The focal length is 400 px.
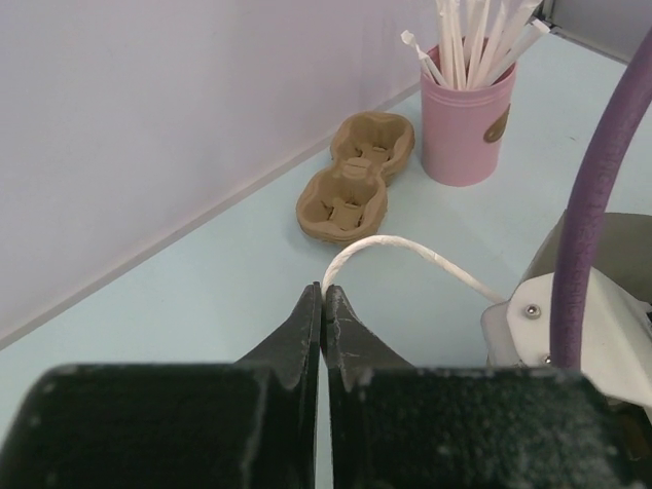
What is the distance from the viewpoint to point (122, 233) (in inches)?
22.91

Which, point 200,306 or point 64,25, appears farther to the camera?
point 200,306

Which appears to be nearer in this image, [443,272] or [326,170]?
[443,272]

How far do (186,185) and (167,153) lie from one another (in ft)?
0.201

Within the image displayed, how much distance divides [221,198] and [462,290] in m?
0.386

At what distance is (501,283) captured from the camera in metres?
0.466

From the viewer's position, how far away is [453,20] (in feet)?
1.509

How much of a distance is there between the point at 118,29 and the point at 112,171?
6.74 inches

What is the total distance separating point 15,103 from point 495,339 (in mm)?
496

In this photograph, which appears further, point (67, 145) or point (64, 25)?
point (67, 145)

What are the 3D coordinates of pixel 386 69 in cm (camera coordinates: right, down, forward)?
(9.8, -28.5, 65.1)

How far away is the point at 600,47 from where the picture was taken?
0.675 m

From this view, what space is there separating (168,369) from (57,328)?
2.141 ft

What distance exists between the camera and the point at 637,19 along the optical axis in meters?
0.625

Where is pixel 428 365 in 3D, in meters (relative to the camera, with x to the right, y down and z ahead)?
(0.111, 0.131, 0.432)

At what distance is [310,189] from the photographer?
522mm

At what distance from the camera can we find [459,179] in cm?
54.2

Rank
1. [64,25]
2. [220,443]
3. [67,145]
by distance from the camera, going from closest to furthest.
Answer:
[220,443] → [64,25] → [67,145]

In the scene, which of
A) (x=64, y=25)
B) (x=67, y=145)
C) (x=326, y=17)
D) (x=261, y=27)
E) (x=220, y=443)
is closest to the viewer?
(x=220, y=443)

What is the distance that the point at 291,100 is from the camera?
591mm

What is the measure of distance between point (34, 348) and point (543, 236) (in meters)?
0.692

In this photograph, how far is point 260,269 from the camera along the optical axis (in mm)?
547

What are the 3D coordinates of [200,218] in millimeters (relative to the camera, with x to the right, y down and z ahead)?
(-197, -41, 628)
